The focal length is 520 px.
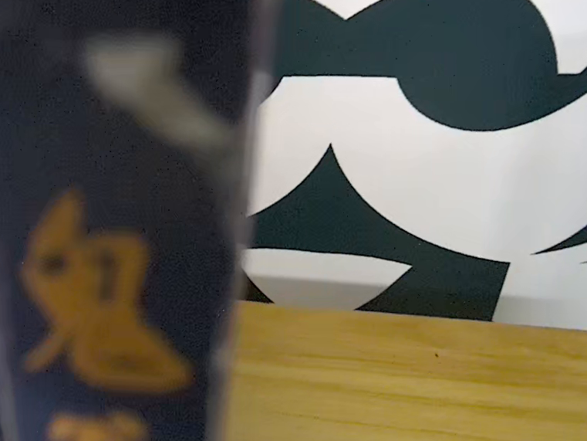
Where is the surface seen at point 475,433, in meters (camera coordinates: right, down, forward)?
(0.066, 0.077, 0.238)

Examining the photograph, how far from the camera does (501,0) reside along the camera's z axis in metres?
0.291

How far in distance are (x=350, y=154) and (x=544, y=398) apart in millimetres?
149

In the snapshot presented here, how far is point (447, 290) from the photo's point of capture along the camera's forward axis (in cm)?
39.6

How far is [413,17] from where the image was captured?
293mm

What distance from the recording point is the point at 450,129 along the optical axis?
0.331m

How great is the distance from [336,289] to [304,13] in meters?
0.185

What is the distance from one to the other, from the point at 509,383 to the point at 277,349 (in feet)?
0.317

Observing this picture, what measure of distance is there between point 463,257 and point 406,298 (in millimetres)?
46

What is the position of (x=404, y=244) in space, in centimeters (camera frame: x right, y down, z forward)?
(6.7, 1.3, 37.5)

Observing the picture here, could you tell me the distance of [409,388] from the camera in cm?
24.9

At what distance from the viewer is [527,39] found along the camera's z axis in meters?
0.303

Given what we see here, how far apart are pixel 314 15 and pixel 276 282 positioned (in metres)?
0.180

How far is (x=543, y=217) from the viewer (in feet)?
1.199

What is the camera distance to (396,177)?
0.347m

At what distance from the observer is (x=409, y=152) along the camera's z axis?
33.8cm

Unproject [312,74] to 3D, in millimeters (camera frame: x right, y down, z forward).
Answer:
(8, -79, 308)
